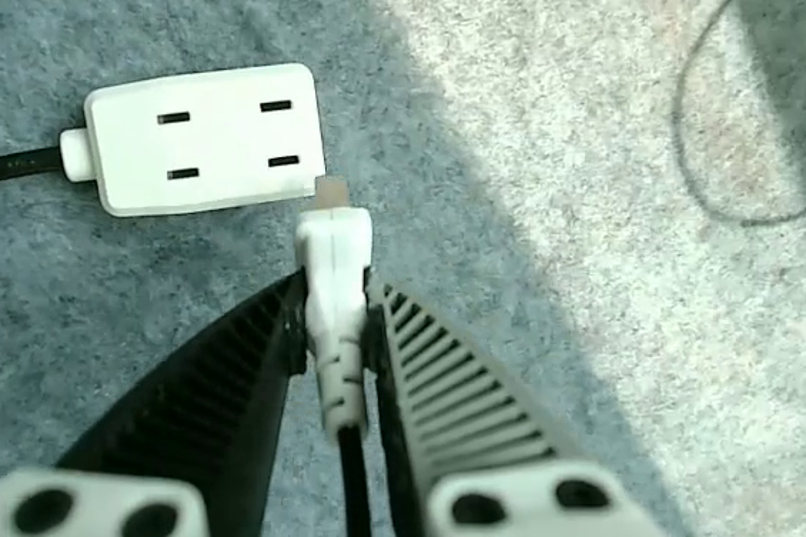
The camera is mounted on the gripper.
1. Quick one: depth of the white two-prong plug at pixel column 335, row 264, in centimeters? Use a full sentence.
The range from the camera to the white two-prong plug at pixel column 335, row 264 is 12.3 cm.
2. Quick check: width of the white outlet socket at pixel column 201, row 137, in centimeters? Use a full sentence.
To grasp the white outlet socket at pixel column 201, row 137, the gripper must open about 3.0 cm.
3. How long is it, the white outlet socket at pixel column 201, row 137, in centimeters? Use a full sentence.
Judging from the image, the white outlet socket at pixel column 201, row 137 is about 5.9 cm long.
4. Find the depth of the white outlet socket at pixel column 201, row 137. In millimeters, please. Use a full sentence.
The white outlet socket at pixel column 201, row 137 appears at a camera distance of 140 mm.
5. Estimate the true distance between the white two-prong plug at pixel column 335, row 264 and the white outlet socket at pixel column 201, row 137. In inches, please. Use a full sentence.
The white two-prong plug at pixel column 335, row 264 and the white outlet socket at pixel column 201, row 137 sit about 1.7 in from each other.
